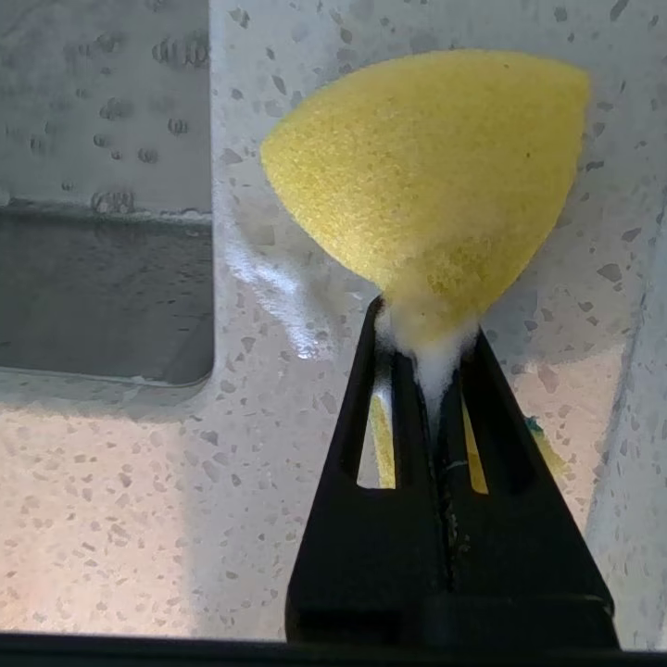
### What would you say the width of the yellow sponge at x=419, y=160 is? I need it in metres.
0.055 metres

